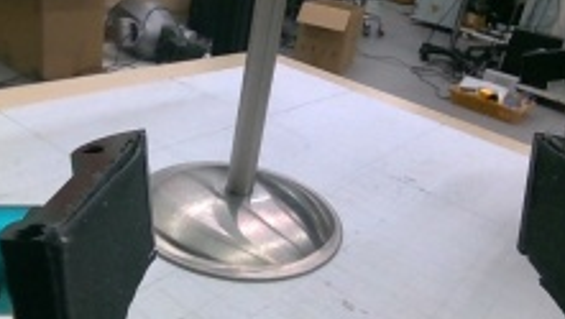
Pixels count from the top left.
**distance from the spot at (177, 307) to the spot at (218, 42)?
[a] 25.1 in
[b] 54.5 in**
[b]

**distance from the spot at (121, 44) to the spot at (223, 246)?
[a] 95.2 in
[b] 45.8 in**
[a]

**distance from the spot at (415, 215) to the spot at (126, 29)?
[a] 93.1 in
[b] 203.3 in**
[a]

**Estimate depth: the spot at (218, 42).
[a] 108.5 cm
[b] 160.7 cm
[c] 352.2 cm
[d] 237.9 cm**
[b]

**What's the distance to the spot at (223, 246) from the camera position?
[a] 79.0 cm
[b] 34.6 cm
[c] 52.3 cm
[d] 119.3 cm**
[b]

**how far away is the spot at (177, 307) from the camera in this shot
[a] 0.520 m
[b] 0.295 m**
[b]

